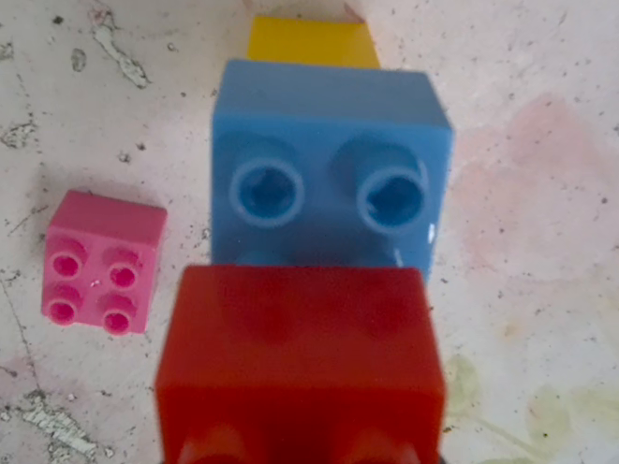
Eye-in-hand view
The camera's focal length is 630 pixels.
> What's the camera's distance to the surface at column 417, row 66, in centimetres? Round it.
The surface at column 417, row 66 is at a depth of 17 cm.
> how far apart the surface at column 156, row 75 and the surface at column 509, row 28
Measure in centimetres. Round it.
Going straight from the surface at column 156, row 75 to the surface at column 509, row 28 covers 10 cm.
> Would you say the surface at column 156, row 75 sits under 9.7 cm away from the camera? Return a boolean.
False
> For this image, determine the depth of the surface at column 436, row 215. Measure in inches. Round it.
The surface at column 436, row 215 lies at roughly 3 in from the camera.
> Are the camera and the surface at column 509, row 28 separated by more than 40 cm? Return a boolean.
False
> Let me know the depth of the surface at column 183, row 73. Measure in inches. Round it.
Measured from the camera, the surface at column 183, row 73 is 7 in away.
